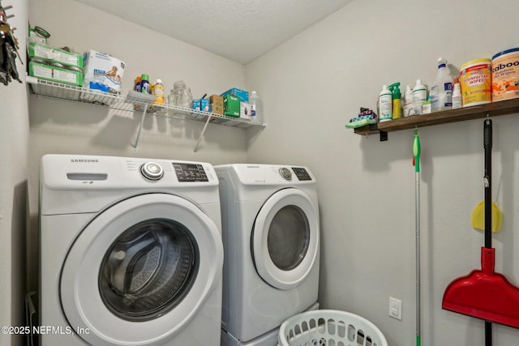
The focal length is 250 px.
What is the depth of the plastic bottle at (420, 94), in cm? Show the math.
Endpoints: (419, 79), (420, 114)
Real span ~ 17.7 cm
Apparent span = sqrt((420 - 419)**2 + (114 - 79)**2) = 35 px
Depth = focal length * real span / apparent span = 250 * 17.7 / 35 = 126.4 cm
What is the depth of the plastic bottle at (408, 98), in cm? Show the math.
Endpoints: (407, 85), (408, 116)
Real span ~ 16.2 cm
Apparent span = sqrt((408 - 407)**2 + (116 - 85)**2) = 31 px
Depth = focal length * real span / apparent span = 250 * 16.2 / 31 = 130.6 cm
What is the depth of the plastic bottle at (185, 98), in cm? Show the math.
Endpoints: (185, 84), (185, 108)
Real span ~ 17.6 cm
Apparent span = 108 - 84 = 24 px
Depth = focal length * real span / apparent span = 250 * 17.6 / 24 = 183.3 cm
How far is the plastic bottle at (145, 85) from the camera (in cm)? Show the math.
Endpoints: (144, 73), (145, 93)
Real span ~ 12.8 cm
Apparent span = sqrt((145 - 144)**2 + (93 - 73)**2) = 20 px
Depth = focal length * real span / apparent span = 250 * 12.8 / 20 = 160.0 cm
